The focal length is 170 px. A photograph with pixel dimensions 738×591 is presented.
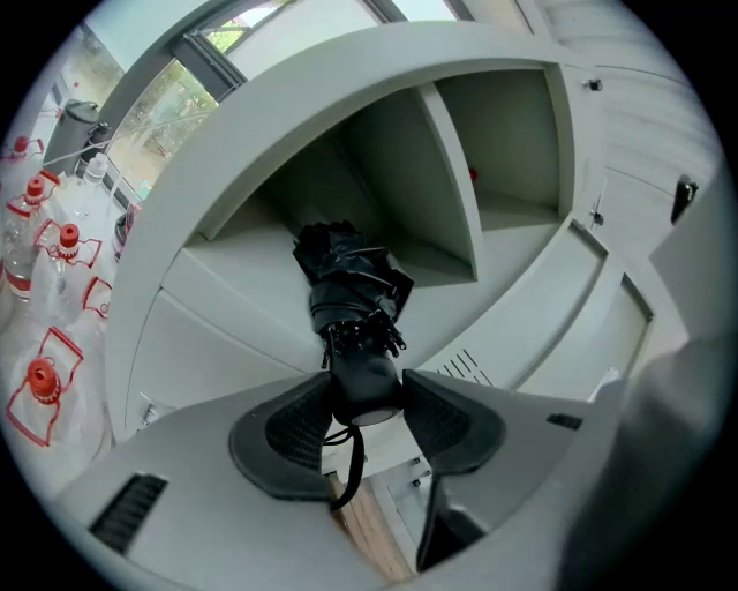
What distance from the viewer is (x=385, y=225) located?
1.616ft

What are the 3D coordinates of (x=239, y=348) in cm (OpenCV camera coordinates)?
(-8.2, 3.5, 9.3)

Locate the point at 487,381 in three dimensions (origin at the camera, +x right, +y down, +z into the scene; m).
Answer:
(0.148, 0.111, 0.178)

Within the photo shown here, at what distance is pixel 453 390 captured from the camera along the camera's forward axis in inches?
2.43

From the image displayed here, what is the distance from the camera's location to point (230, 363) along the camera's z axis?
9.6 centimetres

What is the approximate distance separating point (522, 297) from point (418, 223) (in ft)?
0.74

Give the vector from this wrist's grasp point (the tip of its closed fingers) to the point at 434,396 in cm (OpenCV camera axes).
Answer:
(2.0, -0.9, -4.4)

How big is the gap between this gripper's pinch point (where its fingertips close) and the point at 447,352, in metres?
0.14

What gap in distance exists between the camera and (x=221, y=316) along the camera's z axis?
3.15 inches

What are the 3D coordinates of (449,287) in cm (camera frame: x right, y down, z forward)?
(13.3, -0.8, 27.1)

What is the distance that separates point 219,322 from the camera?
8.0 centimetres

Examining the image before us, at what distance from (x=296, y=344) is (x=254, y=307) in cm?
4.0

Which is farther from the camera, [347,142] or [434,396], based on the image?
[347,142]

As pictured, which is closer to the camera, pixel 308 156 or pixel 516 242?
pixel 516 242

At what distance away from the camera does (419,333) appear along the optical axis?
0.833 ft

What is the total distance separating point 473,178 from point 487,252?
0.24m

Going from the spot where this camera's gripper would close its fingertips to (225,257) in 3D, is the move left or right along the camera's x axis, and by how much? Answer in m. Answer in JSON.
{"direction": "left", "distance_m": 0.099}

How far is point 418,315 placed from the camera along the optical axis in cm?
27.5

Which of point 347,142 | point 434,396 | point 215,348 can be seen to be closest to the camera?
point 434,396

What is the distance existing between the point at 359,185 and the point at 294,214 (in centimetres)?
18.2

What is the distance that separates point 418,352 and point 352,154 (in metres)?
0.43

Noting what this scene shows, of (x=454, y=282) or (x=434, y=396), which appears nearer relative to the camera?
(x=434, y=396)

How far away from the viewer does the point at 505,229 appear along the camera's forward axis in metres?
0.27

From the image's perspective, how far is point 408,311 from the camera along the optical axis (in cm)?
29.0

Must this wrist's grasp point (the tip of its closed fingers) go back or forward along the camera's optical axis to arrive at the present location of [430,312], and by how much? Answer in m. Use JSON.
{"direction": "forward", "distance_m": 0.155}

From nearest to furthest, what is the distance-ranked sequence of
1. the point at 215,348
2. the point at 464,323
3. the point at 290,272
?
the point at 215,348 → the point at 290,272 → the point at 464,323

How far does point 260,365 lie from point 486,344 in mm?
247
